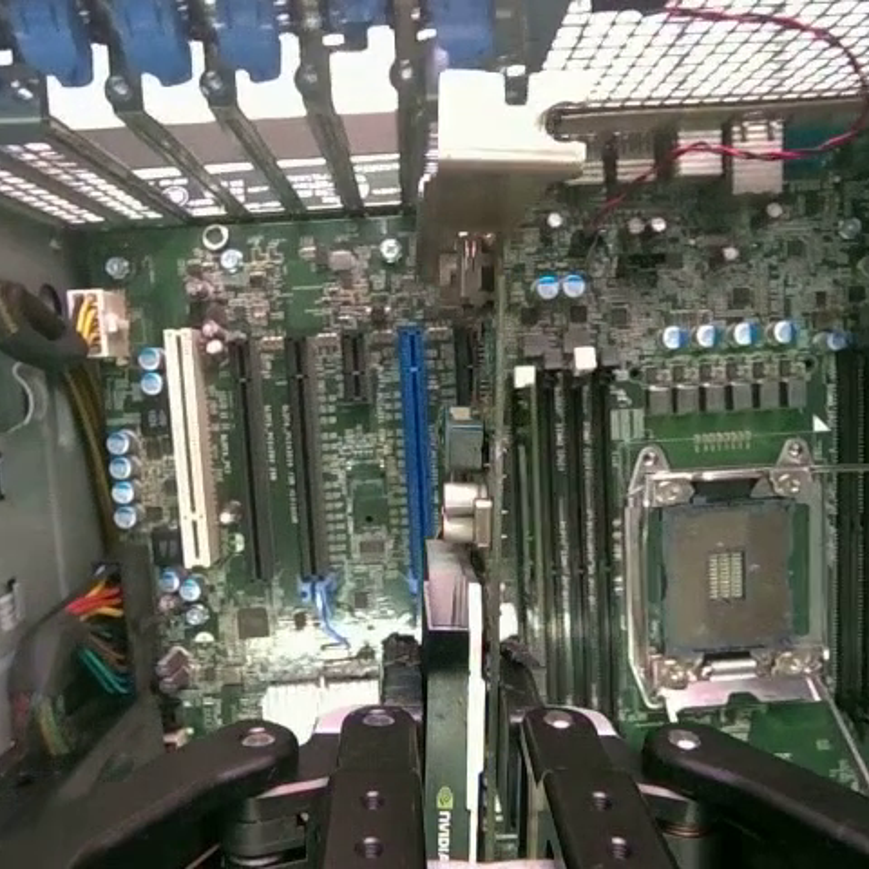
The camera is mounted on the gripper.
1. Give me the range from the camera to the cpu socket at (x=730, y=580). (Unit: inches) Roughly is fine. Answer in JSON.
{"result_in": 11}
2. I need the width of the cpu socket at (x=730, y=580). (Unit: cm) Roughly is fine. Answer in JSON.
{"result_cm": 8}
